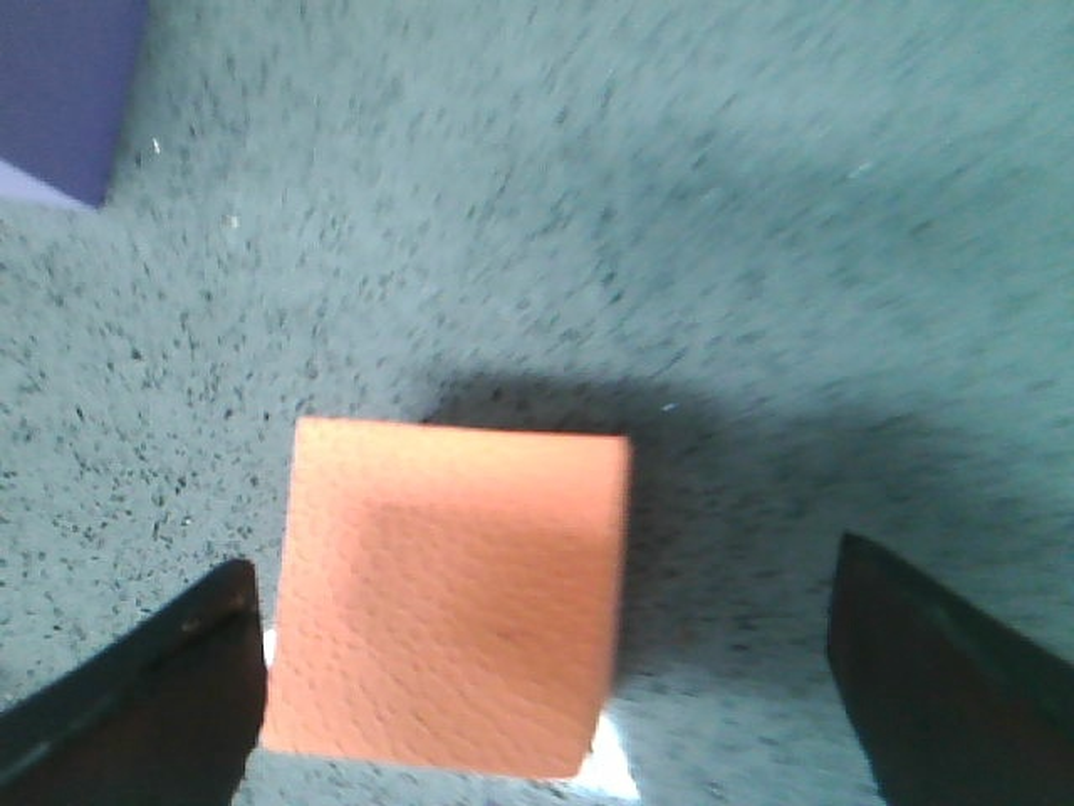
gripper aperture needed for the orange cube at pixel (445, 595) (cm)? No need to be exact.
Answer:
6
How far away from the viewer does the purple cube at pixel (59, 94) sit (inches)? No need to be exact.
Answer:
8
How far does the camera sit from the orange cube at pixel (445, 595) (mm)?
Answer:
143
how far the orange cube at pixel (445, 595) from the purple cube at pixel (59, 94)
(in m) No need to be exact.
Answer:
0.16
